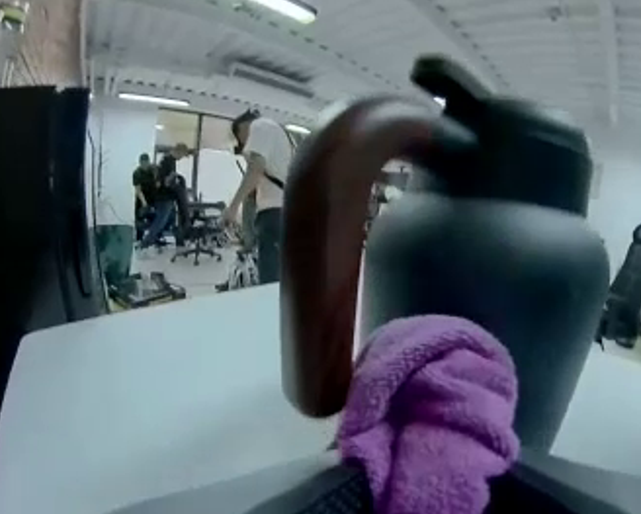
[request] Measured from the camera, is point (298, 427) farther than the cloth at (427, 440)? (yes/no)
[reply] yes
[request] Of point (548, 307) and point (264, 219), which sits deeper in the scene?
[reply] point (264, 219)
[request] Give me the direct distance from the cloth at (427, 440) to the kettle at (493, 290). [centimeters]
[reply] 6.3
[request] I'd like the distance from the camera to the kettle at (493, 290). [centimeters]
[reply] 10.1
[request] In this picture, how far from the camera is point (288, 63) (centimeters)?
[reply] 421.3
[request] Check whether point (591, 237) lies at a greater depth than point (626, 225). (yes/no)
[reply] no
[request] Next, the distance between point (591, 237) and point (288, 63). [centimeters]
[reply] 503.6
